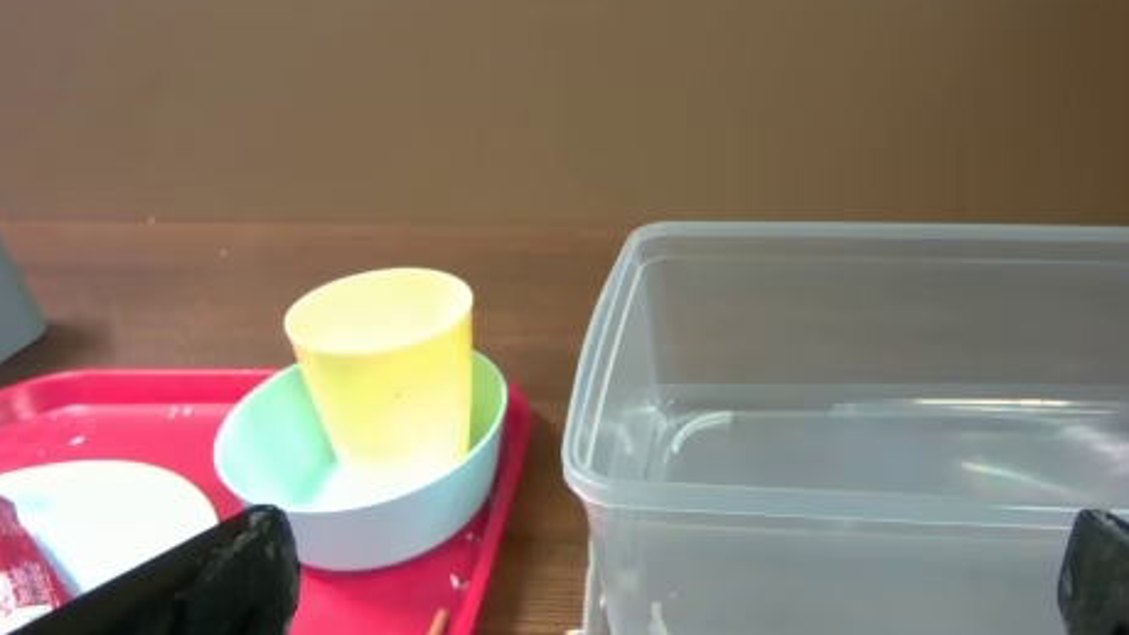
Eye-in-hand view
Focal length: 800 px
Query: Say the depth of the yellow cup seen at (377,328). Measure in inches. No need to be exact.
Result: roughly 13 inches
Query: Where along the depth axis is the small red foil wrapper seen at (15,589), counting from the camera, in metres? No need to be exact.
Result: roughly 0.28 metres
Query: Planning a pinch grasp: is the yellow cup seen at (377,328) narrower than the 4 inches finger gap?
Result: yes
